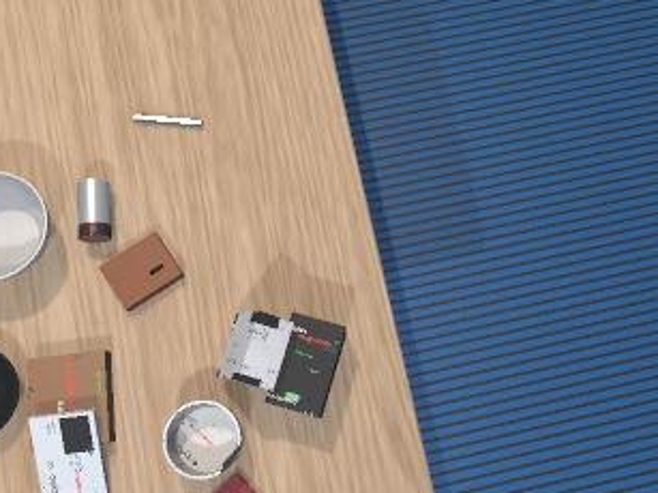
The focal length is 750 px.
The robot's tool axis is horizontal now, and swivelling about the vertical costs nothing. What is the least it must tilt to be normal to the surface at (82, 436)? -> ~70°
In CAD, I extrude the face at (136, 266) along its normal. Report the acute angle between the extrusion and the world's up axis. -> ~0°
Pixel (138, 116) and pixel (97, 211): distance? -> ~12.1 cm
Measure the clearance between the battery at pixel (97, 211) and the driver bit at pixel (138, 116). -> ~7.8 cm
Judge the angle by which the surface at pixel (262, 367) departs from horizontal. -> ~27°
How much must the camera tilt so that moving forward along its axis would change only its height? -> ~15°
